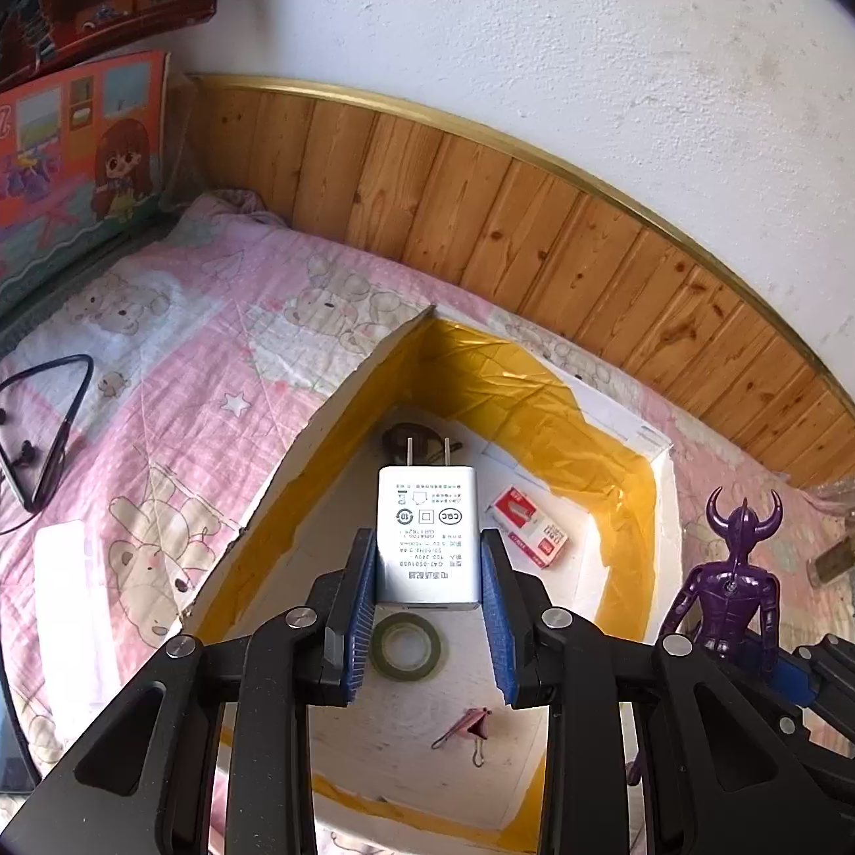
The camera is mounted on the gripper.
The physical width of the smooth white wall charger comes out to 1 in.
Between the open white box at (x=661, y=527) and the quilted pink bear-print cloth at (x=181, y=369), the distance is 17 in.
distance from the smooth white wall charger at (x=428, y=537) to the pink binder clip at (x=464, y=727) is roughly 7 in
